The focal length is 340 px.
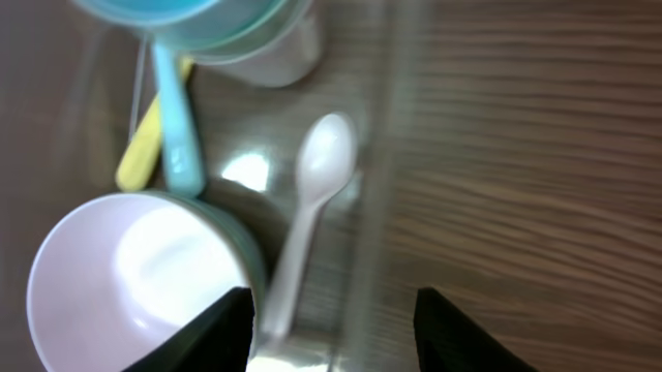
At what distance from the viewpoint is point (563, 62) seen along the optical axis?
0.197 metres

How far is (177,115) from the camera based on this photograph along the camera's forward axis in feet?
0.713

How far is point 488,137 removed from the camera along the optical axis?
8.05 inches

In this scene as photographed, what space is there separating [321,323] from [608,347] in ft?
0.575

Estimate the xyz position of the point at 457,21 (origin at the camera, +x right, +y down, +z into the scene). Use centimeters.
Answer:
(7.9, -10.0, 20.4)

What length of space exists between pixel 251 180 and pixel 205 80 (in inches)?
2.95

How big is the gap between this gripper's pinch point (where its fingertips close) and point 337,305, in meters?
0.133

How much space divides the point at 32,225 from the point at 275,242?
7.34 inches

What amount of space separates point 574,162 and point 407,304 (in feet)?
0.437

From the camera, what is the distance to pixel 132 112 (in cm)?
23.4

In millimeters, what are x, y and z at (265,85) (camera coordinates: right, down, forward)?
(-40, -64, 217)

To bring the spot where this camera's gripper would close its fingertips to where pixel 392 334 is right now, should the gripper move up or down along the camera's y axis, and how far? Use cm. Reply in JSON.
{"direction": "down", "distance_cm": 6.2}

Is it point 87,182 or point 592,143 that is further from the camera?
point 87,182

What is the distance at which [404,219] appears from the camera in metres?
0.213

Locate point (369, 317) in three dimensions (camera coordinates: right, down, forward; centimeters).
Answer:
(2.7, 8.7, 21.8)

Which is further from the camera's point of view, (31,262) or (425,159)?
(31,262)

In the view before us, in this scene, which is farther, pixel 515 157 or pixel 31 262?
pixel 31 262

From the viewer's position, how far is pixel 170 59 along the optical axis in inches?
8.62

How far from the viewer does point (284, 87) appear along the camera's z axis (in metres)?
0.219

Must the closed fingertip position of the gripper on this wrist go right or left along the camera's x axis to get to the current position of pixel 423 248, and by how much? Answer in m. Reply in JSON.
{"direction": "right", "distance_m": 0.061}

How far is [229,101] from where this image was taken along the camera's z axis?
0.224 metres

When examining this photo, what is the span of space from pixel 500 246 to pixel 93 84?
11.65 inches

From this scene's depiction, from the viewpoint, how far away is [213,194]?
0.749ft

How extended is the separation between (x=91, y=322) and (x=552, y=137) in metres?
0.299

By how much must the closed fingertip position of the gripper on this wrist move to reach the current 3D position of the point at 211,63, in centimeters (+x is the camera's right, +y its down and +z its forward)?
(-4.9, -8.6, 4.6)
